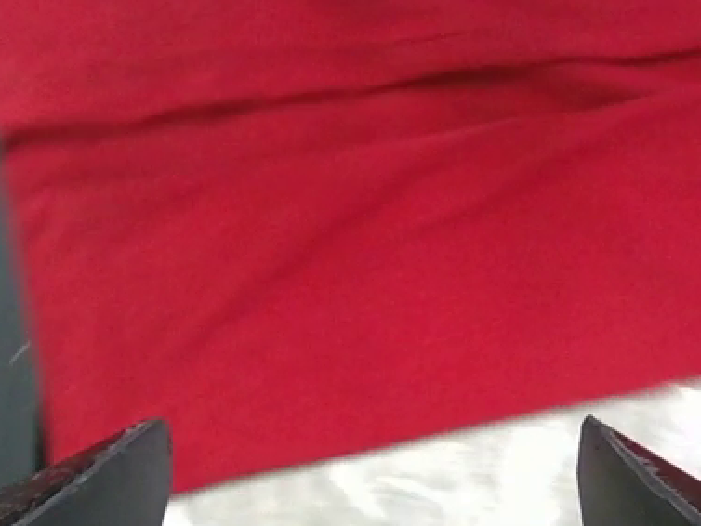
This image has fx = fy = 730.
* **fingertip approach offset of the red cloth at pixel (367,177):** 5.5 inches
